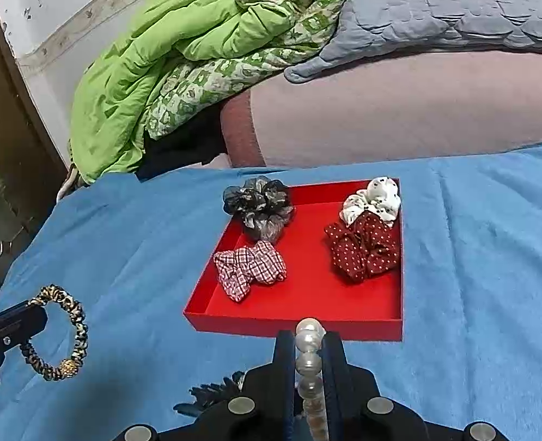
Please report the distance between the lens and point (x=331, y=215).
470 mm

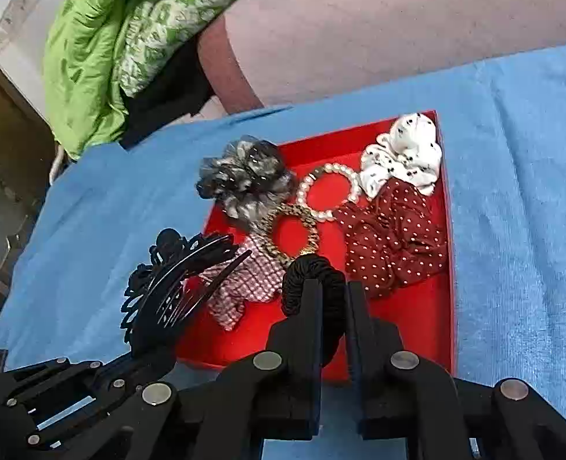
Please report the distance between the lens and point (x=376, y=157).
300 mm

